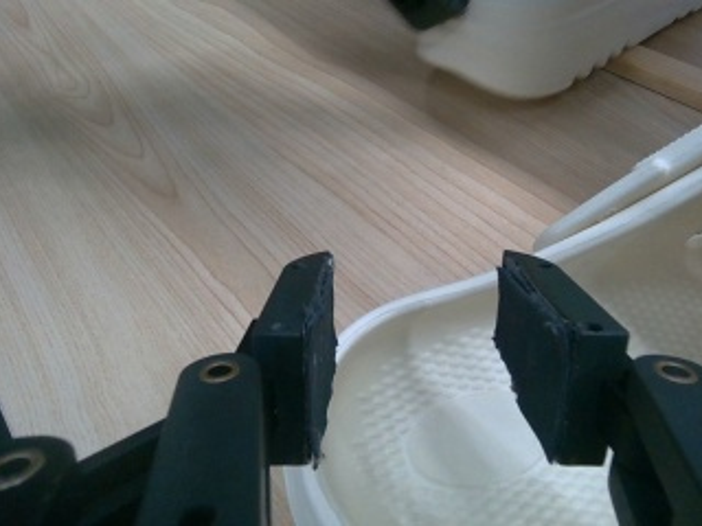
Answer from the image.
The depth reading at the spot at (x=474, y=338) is 14.3 cm.
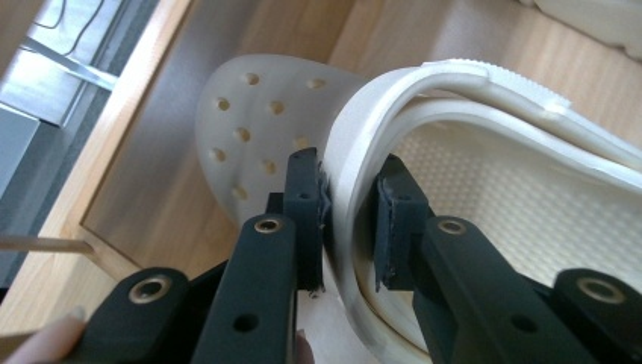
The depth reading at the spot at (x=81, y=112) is 124.2 cm.
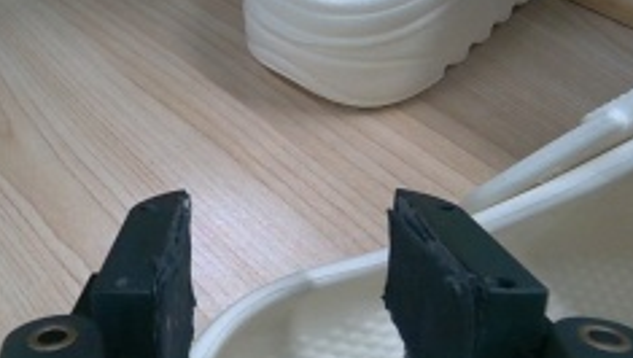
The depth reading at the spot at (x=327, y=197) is 21.0 cm.
